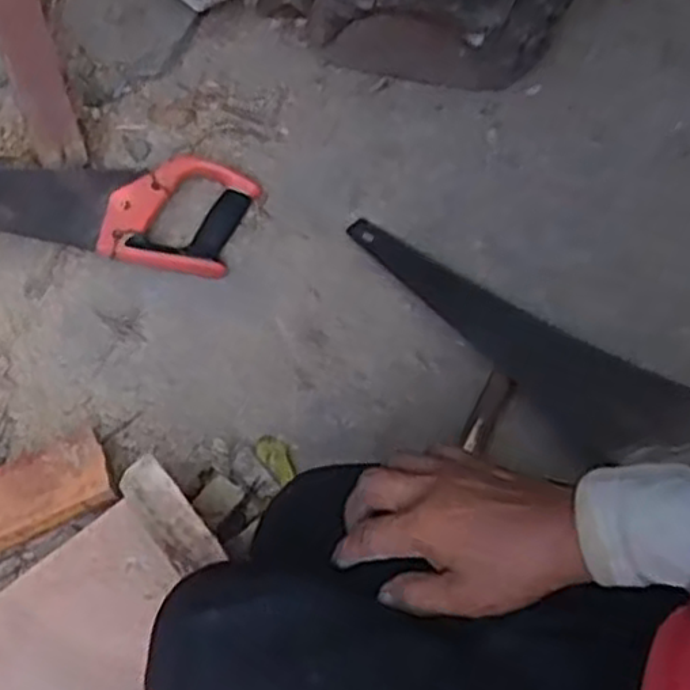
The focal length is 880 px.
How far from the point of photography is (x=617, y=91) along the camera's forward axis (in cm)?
98.1

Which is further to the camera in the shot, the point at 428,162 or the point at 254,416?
the point at 428,162

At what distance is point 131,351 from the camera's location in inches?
33.68

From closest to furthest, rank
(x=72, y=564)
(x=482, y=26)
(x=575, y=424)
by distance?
1. (x=72, y=564)
2. (x=575, y=424)
3. (x=482, y=26)

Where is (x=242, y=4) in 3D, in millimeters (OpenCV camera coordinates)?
(-125, -413, 1025)

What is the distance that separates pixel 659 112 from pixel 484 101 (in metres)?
0.191

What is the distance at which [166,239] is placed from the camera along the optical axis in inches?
36.79

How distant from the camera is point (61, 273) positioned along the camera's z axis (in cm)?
88.8

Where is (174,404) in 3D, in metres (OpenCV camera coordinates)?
(-0.163, 0.055, 0.830)

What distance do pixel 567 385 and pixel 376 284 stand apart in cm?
20.3

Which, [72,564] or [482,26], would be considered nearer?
[72,564]

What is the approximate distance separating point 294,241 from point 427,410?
22.5 centimetres

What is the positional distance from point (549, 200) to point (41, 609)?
24.66 inches

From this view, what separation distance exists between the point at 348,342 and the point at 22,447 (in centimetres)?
32.3

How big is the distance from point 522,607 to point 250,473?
1.105 ft

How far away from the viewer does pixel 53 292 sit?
87.7cm

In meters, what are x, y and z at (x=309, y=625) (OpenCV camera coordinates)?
(-0.022, 0.158, 0.513)

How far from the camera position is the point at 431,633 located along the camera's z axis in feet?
1.704

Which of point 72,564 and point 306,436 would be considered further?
point 306,436

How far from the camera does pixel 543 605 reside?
0.507m

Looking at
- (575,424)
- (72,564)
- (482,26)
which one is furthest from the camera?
(482,26)

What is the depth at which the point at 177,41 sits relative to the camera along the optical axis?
1.019 meters

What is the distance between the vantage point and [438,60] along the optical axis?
94.3cm
